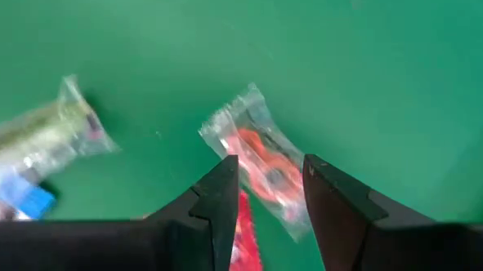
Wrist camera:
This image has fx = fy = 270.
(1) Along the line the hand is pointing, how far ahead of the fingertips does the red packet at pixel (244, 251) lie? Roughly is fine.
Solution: 1 centimetre
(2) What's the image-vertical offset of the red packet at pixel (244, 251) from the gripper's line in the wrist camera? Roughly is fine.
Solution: down: 5 centimetres
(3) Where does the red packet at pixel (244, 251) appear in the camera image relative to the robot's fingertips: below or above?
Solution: below
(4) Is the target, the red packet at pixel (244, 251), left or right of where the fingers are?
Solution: left
